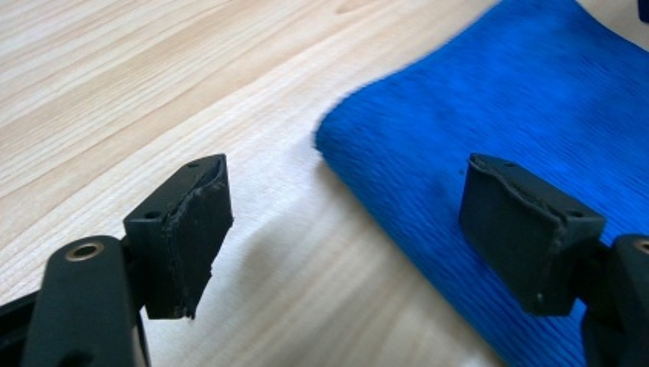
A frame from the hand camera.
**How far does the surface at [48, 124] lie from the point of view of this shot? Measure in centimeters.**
About 13.6 centimeters.

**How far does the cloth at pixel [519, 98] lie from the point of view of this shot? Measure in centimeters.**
About 14.1 centimeters.

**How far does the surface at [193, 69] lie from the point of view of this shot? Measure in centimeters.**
About 14.9 centimeters.

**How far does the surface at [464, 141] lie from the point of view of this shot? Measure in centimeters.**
About 12.6 centimeters.

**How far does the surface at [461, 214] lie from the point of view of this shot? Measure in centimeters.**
About 9.8 centimeters.

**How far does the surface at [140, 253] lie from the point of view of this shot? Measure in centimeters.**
About 6.8 centimeters.

